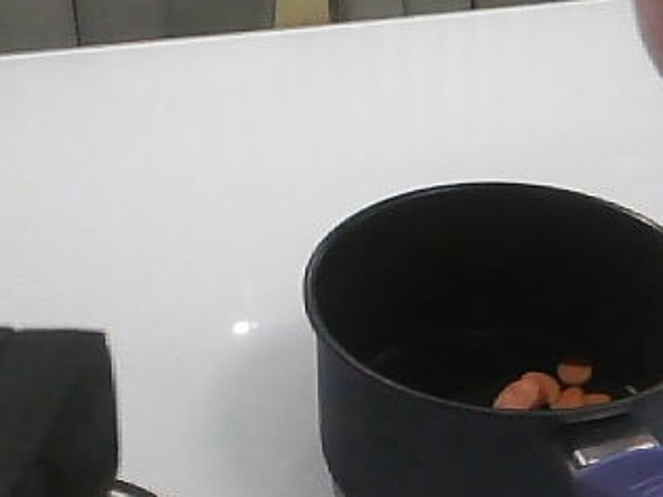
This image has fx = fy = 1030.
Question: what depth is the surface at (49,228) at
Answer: 0.637 m.

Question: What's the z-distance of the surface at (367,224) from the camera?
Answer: 0.463 m.

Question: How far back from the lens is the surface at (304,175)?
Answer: 0.689 m.

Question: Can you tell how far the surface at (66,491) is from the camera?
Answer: 0.097 m.

